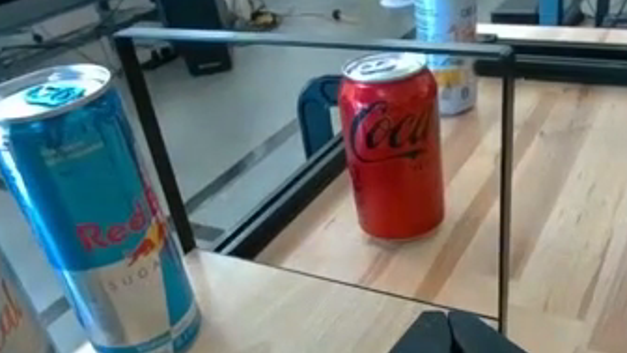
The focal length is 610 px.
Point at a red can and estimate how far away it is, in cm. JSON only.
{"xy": [387, 88], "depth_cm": 37.3}
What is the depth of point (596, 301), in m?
0.366
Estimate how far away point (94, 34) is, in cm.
360.1
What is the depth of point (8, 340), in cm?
20.7
